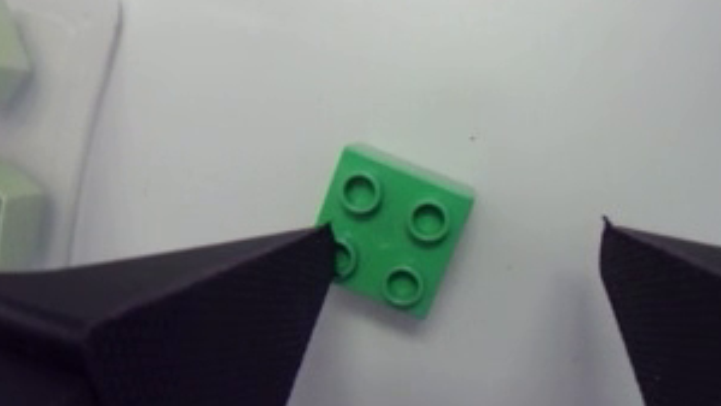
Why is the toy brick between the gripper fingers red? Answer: It's green, not red.
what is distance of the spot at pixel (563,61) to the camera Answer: approximately 5.0in
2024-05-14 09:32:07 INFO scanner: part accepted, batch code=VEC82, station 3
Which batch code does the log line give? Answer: The batch code in the log line is VEC82.
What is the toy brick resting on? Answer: a plain white surface
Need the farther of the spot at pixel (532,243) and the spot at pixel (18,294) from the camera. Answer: the spot at pixel (532,243)
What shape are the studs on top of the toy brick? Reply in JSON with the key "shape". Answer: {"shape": "round"}
